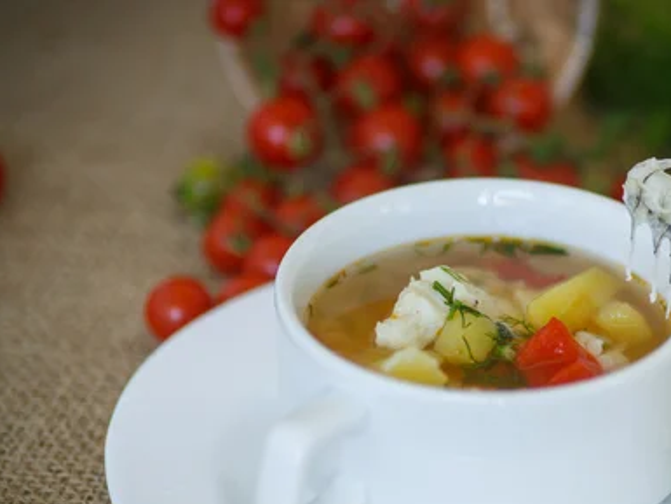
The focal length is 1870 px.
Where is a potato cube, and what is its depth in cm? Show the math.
Location: (574, 299)
Opposite edges: (528, 320), (619, 279)
Size in pixels = sqrt((619 - 528)^2 + (320 - 279)^2) = 100 px
Actual size: about 2.8 cm
Depth = focal length * actual size / size in pixels = 1870 * 2.8 / 100 = 52.4 cm
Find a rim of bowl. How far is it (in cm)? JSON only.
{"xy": [480, 396], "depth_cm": 45.4}
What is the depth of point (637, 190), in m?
0.503
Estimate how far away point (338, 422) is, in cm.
45.8
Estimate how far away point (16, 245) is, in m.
0.724
